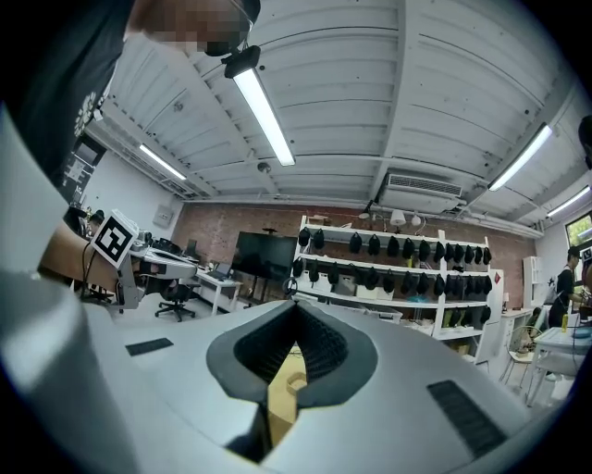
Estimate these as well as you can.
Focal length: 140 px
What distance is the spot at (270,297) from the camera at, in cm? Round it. 238 cm
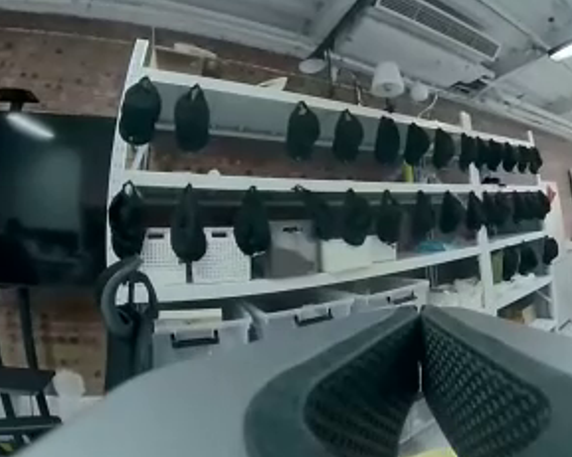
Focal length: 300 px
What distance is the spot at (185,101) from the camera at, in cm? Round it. 118 cm
